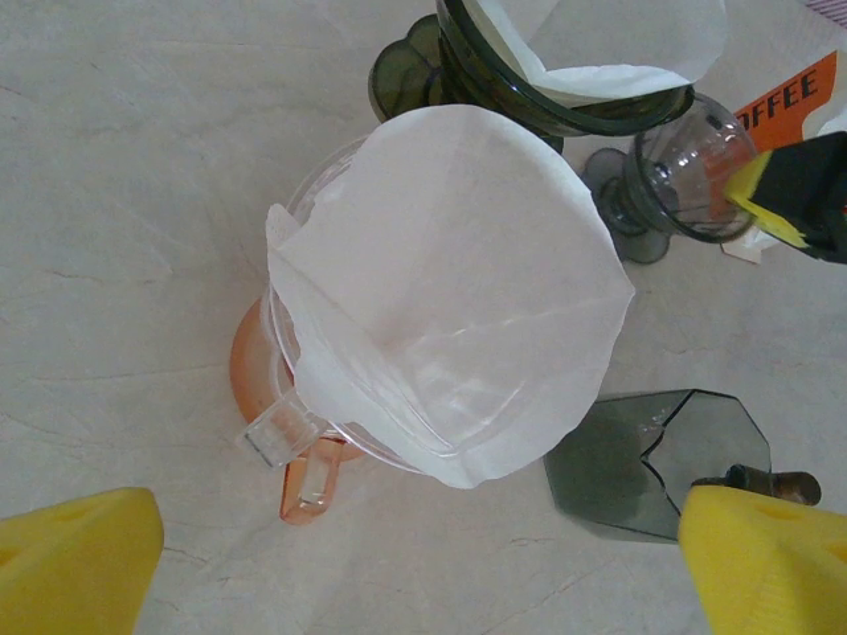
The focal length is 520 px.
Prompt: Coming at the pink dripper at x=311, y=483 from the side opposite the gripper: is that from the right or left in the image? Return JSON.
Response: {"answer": "left"}

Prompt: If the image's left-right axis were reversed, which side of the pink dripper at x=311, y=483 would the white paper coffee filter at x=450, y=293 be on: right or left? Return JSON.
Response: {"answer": "left"}

